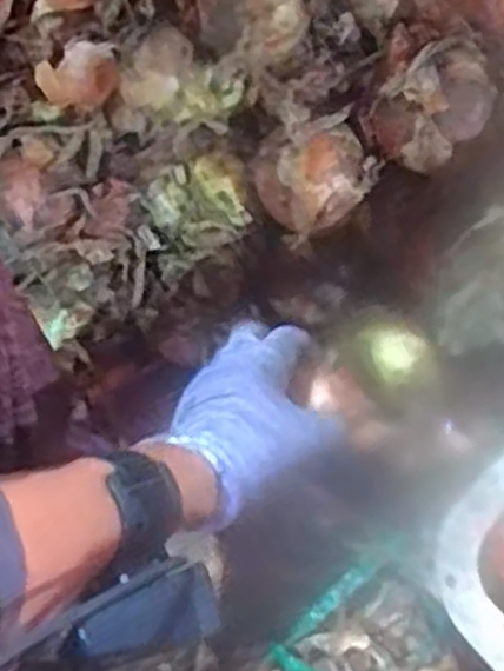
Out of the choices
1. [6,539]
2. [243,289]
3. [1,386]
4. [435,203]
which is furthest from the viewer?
[243,289]

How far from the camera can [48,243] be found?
23.28 inches

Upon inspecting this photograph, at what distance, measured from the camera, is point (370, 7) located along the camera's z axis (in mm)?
536

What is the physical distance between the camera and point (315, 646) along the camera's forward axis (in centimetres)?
60.4

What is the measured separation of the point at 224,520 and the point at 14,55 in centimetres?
33.7

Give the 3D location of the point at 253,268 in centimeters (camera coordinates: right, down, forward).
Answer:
(0.1, -4.4, 60.8)

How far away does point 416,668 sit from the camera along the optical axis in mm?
609

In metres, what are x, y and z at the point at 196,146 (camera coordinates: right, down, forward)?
(-0.036, -0.123, 0.598)

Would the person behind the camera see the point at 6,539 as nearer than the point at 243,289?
Yes

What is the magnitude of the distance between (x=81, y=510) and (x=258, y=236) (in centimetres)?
24.5

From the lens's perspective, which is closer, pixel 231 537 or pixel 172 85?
pixel 172 85

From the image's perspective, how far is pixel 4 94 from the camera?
0.599 m

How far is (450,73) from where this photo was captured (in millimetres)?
512

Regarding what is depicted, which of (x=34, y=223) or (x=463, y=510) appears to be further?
(x=34, y=223)

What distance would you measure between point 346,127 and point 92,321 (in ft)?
0.716

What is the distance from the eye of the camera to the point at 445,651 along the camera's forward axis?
1.991 feet

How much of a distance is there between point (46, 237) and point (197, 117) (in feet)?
0.400

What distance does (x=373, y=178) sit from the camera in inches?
21.83

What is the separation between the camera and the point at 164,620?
1.438 ft

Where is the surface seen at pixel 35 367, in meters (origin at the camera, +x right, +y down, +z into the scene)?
(-0.119, 0.017, 0.528)

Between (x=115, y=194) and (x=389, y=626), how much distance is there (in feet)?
1.100

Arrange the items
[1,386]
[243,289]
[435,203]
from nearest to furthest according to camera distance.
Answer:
[1,386]
[435,203]
[243,289]

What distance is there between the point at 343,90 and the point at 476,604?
33.0 centimetres
